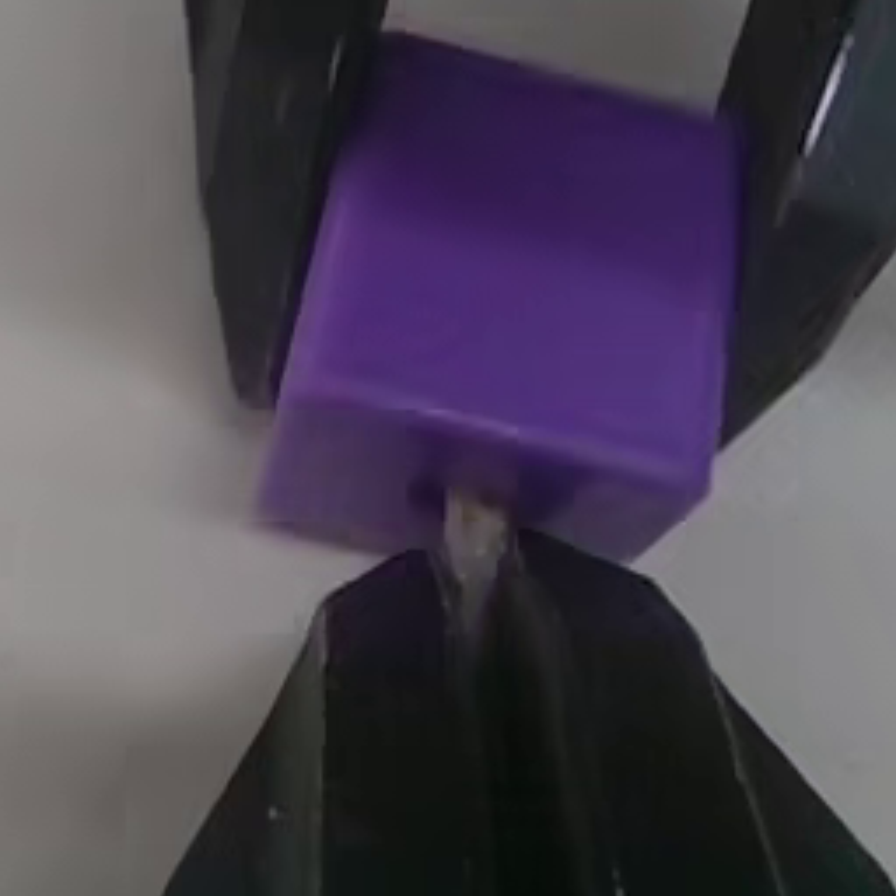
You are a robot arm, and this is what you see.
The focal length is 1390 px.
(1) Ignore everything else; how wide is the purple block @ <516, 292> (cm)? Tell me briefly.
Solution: From the image, the width of the purple block @ <516, 292> is estimated at 2.9 centimetres.
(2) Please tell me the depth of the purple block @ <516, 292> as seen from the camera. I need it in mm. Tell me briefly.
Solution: Relative to the camera, the purple block @ <516, 292> sits at a depth of 93 millimetres.
